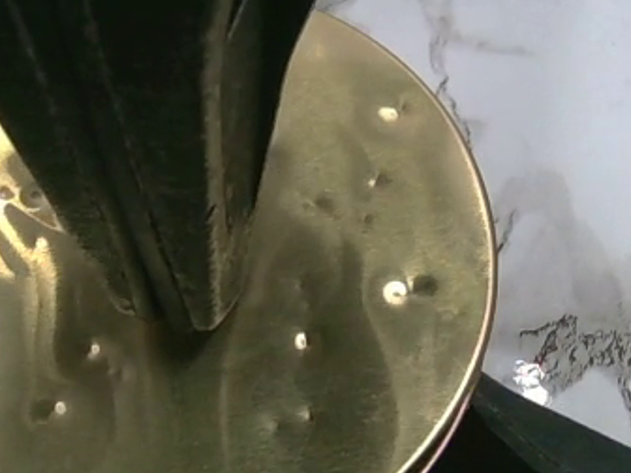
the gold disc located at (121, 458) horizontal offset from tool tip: Left 6 mm
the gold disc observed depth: 80 mm
